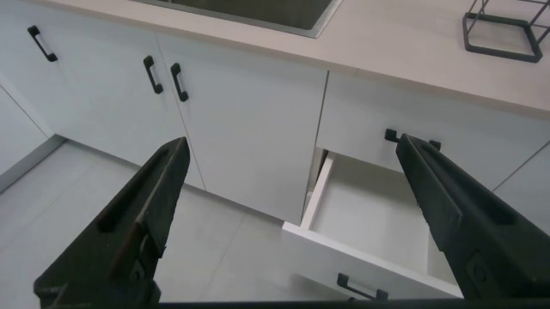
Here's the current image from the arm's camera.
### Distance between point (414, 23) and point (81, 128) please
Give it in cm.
119.1

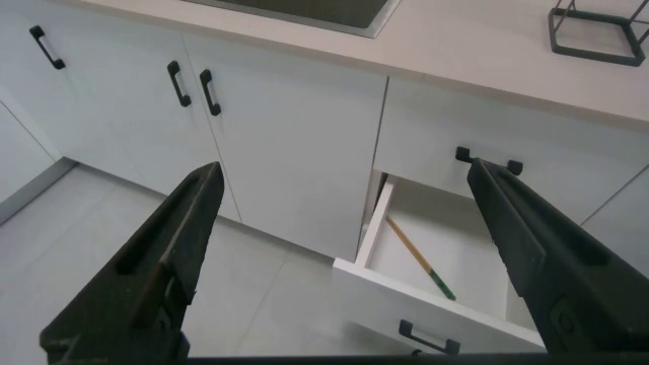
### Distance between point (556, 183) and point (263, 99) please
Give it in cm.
53.9

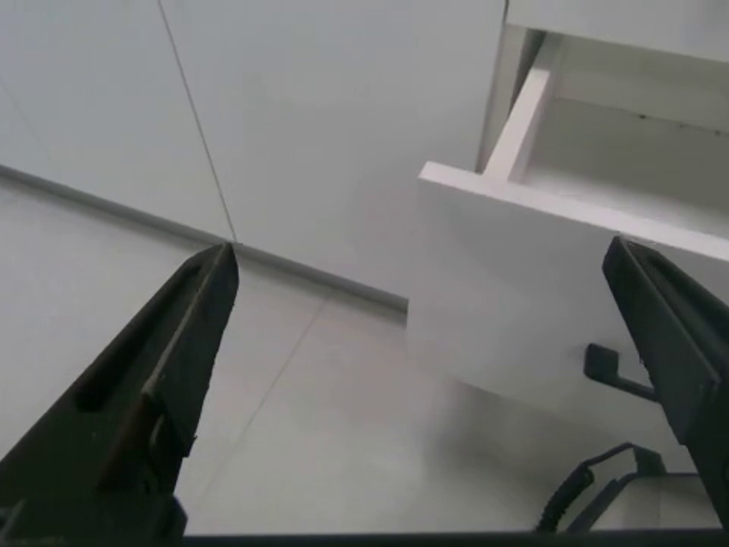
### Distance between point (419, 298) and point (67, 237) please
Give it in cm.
89.7

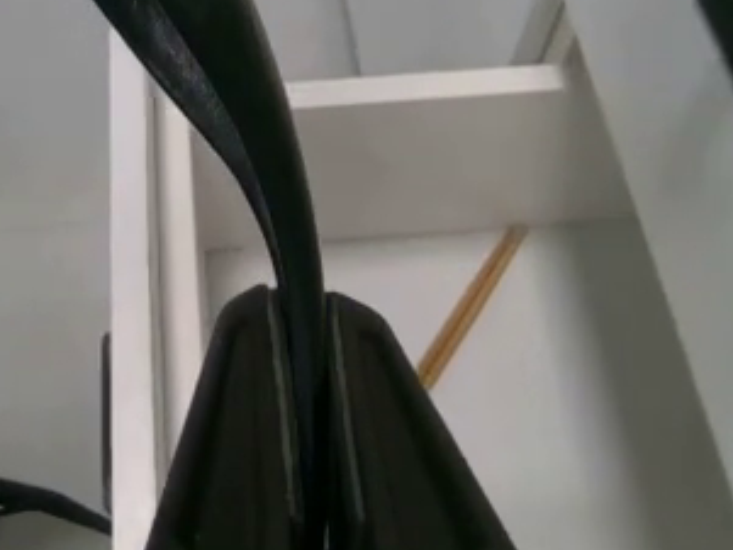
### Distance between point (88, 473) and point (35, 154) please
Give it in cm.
45.2

